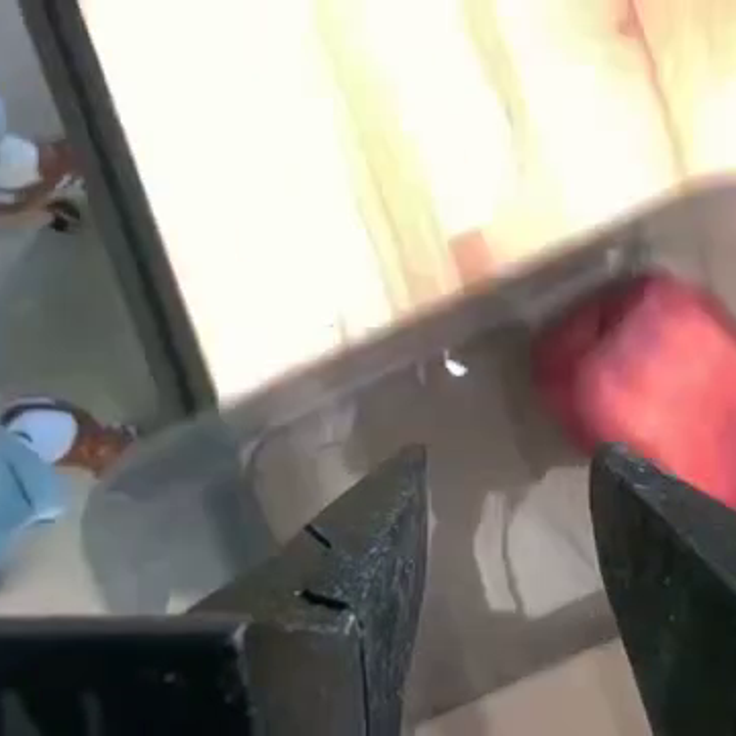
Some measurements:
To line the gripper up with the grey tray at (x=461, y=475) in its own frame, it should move 10 mm to the left and 65 mm down.
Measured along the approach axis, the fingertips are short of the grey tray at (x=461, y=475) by 114 mm.
